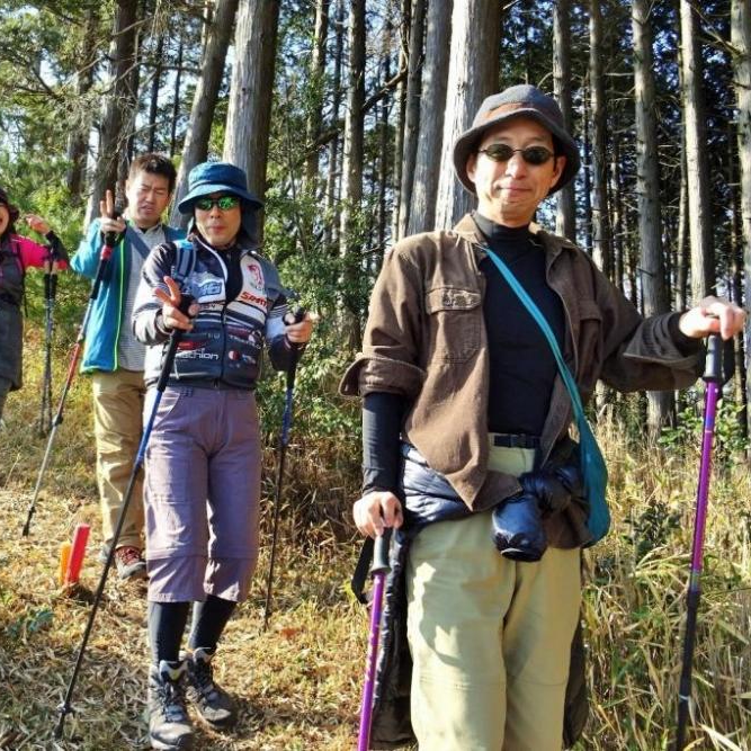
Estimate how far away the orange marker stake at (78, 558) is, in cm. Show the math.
Endpoints: (83, 523), (69, 586)
Physical size ≈ 34.0 cm
Size in pixels = √((83 - 69)² + (586 - 523)²) = 65 px
Focal length ≈ 760 px
Distance = focal length · physical size / size in pixels = 760 · 34.0 / 65 = 397.5 cm
